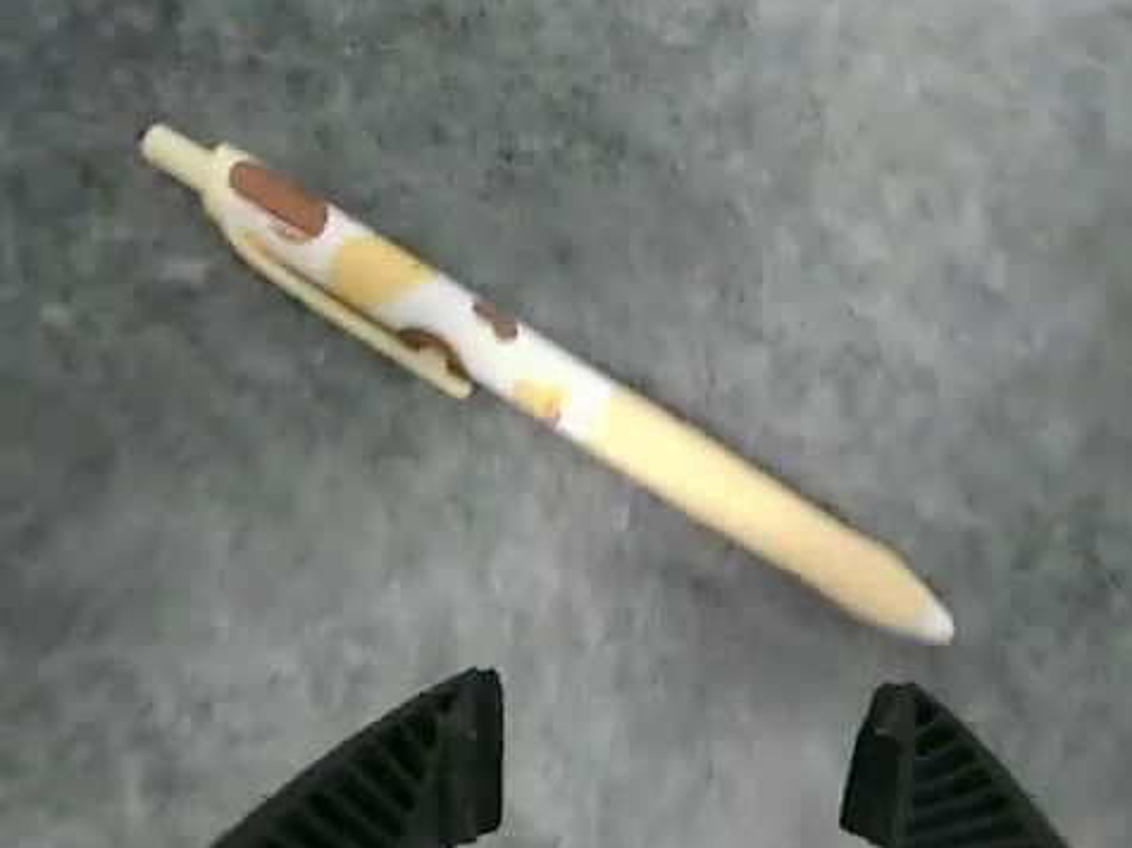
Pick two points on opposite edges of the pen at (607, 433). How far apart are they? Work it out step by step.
Actual span ~ 15.6 cm
Edge pixels: (138, 144), (946, 642)
Span in the image = sqrt((946 - 138)**2 + (642 - 144)**2) = 949 px
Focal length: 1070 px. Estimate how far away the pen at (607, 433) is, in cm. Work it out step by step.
Depth = focal length * actual span / span in the image = 1070 * 15.6 / 949 = 17.6 cm
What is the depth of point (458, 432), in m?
0.178
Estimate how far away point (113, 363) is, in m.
0.173
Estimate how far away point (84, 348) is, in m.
0.173
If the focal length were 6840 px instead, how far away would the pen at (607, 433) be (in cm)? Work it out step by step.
Depth = focal length * actual span / span in the image = 6840 * 15.6 / 949 = 112.4 cm
